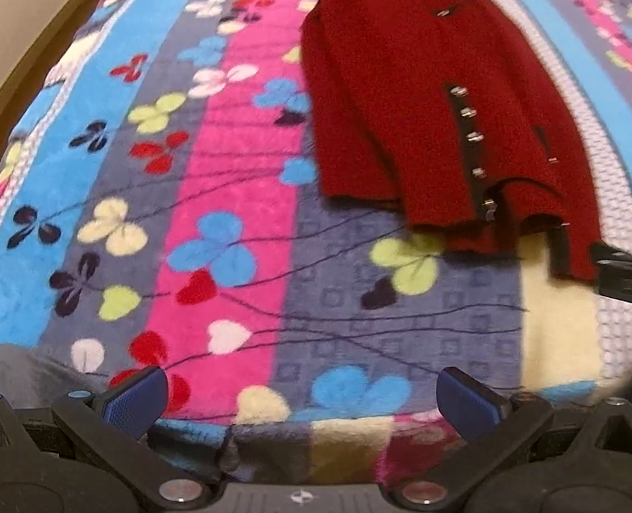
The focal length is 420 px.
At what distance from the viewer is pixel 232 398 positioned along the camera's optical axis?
0.300 meters

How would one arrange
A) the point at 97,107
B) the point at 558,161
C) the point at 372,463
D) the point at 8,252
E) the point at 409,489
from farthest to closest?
the point at 97,107, the point at 558,161, the point at 8,252, the point at 372,463, the point at 409,489

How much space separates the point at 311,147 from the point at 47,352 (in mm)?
317

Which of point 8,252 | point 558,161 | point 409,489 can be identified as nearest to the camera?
point 409,489

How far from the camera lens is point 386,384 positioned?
0.310 m

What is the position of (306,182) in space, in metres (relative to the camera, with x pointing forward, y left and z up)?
(0.384, 0.009, 0.069)

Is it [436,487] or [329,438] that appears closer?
[436,487]

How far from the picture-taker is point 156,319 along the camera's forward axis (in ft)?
1.053

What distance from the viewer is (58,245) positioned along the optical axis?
34.3 centimetres

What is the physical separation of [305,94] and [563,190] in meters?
0.298

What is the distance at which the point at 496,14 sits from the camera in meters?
0.500

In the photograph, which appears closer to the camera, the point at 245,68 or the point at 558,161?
the point at 558,161

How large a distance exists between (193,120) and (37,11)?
5.068 ft

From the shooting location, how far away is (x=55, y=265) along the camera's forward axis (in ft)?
1.096

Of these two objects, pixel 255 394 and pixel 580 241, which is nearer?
pixel 255 394

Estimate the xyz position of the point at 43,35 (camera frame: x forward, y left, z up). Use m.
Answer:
(1.268, 1.127, 0.940)

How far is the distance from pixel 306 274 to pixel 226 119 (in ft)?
0.659

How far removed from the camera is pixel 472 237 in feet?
1.135

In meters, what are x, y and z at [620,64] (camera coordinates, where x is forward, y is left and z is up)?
(0.579, -0.594, 0.379)

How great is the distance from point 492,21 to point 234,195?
448mm

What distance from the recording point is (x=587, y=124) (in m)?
0.461

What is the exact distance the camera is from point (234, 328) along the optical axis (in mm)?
322

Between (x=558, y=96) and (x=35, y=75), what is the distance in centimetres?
165.0
